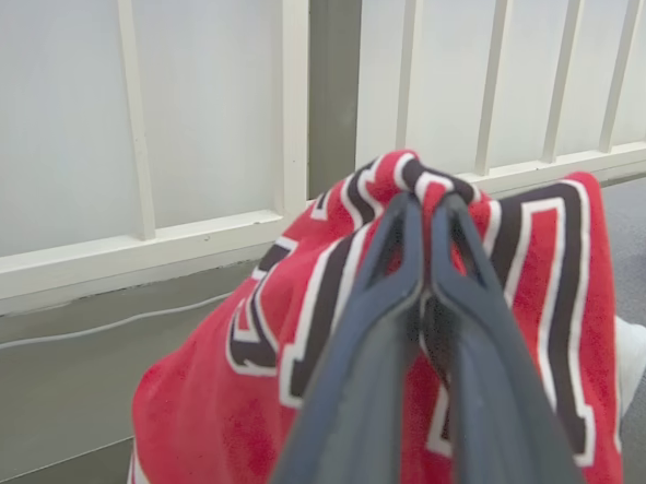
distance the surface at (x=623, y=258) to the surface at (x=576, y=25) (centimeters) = 59.6
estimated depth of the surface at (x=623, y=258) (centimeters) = 52.9
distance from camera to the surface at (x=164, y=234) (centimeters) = 76.4
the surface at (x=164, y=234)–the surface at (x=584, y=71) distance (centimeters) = 94.0
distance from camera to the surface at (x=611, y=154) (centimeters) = 111.3
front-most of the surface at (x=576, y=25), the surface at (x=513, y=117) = surface at (x=576, y=25)
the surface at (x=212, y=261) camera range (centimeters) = 102.3
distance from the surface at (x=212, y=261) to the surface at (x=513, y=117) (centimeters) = 70.3
